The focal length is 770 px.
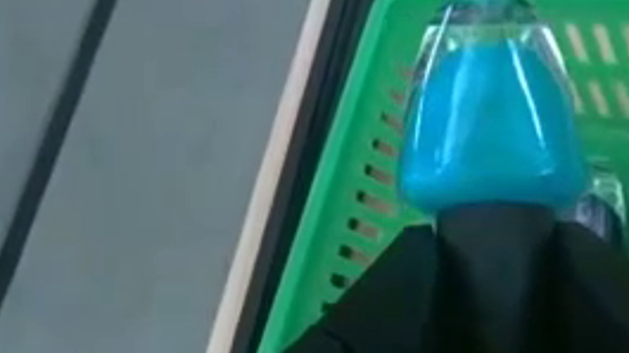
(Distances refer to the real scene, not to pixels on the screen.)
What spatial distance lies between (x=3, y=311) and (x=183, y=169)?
52.6cm

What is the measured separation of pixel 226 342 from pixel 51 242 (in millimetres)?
1602

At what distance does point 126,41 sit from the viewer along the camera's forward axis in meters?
1.85

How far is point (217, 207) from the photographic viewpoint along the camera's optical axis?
1522mm

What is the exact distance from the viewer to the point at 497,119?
96mm

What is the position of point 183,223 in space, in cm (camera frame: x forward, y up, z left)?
(155.9, -8.9, 24.6)

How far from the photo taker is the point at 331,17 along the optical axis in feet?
0.90

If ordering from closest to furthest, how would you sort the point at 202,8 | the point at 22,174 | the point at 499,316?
the point at 499,316 → the point at 202,8 → the point at 22,174

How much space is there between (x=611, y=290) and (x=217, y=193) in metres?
1.47

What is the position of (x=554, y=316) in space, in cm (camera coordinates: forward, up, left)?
(9.0, -1.7, -2.9)

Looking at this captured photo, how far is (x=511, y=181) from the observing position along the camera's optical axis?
94 mm

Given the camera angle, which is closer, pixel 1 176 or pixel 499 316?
pixel 499 316

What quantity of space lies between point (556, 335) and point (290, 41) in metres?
1.49

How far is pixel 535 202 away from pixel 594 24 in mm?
95

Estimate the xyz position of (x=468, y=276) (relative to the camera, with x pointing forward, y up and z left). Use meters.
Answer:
(0.093, -0.012, -0.019)

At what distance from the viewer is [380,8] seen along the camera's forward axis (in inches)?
7.76

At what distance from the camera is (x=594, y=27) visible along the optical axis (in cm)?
17.3

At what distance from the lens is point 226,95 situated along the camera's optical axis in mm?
1601

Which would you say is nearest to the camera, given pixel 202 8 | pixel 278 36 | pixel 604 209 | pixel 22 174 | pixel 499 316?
pixel 499 316

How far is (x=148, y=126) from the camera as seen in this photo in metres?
1.71

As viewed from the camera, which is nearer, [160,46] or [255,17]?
[255,17]

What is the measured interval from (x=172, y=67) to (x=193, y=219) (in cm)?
37.7
